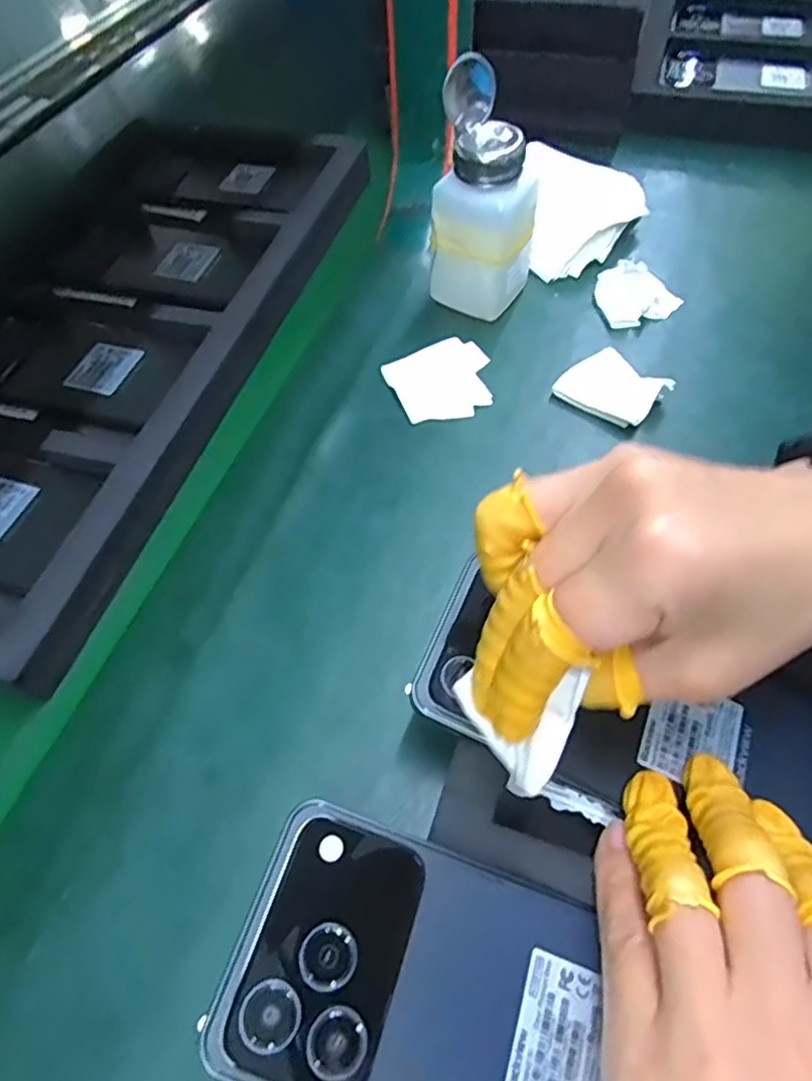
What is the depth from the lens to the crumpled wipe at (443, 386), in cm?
39.4
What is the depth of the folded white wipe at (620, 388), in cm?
38.2
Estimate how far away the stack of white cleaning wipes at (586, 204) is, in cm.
47.7
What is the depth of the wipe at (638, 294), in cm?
42.6
